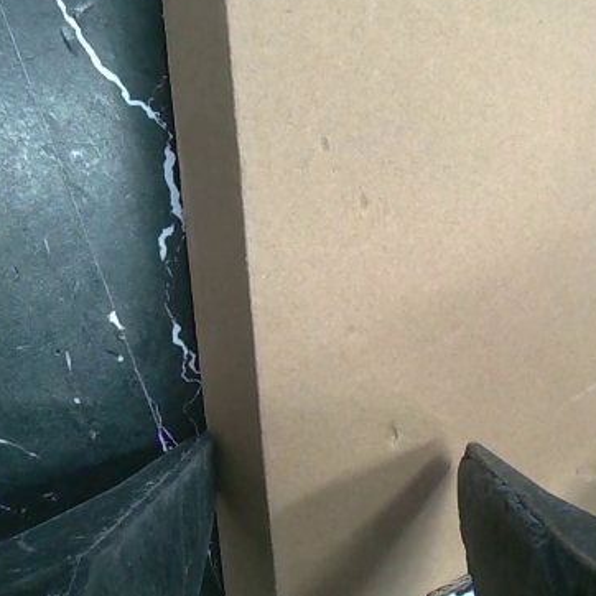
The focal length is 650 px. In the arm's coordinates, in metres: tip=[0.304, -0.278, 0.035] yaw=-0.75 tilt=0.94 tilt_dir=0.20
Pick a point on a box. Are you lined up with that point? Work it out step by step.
Box: pixel (409, 147)
Where the gripper would land, going straight down: (332, 456)
Offset right in the image ≈ 0.010 m
Offset up in the image ≈ 0.068 m
Image right, in the arm's axes = (cos(yaw), sin(yaw)) = (cos(-0.75), sin(-0.75)) = (0.732, -0.682)
Image up, in the arm's axes = (-sin(yaw), cos(yaw)) = (0.682, 0.732)
Move = offset right × image right + offset up × image up = 0.010 × (0.732, -0.682) + 0.068 × (0.682, 0.732) = (0.054, 0.043) m
Goal = tip + move = (0.304, -0.278) + (0.054, 0.043) = (0.358, -0.235) m
Distance to move = √(0.054² + 0.043²) = 0.069 m
Lined up (within 0.02 m)? 0.069 ≥ 0.02, so no
